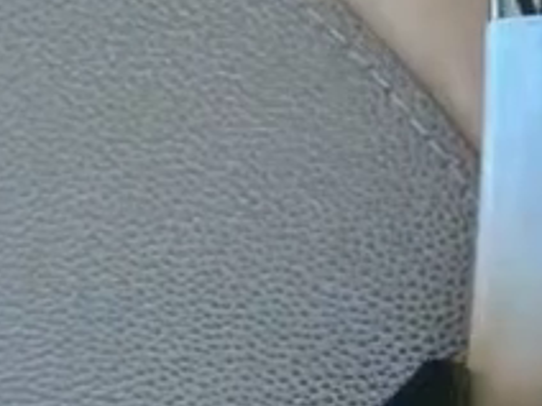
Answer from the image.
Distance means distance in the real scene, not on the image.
Prompt: Next, the distance between point (369, 105) and point (90, 374).
Response: 5.6 cm

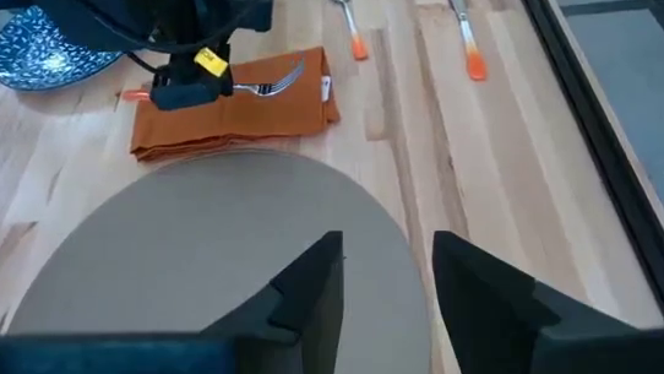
Prompt: Next, the distance between point (369, 369) and point (653, 294).
Response: 24.9 cm

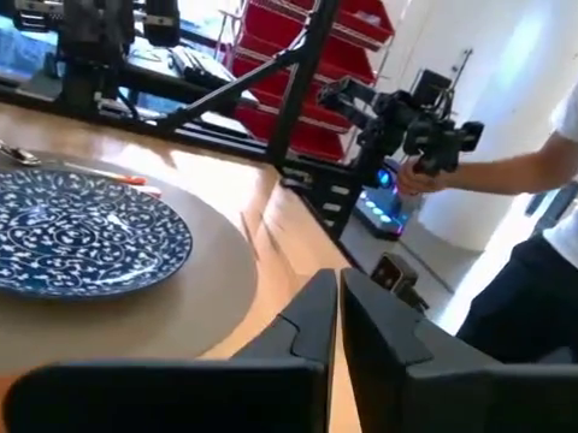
Prompt: Next, the distance between point (443, 238) and point (46, 321).
Response: 332.4 cm

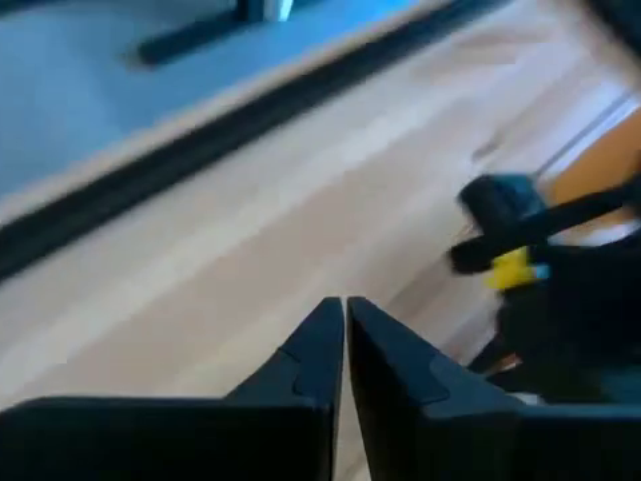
Prompt: Next, the distance between point (501, 94) and point (88, 161).
Response: 33.5 cm

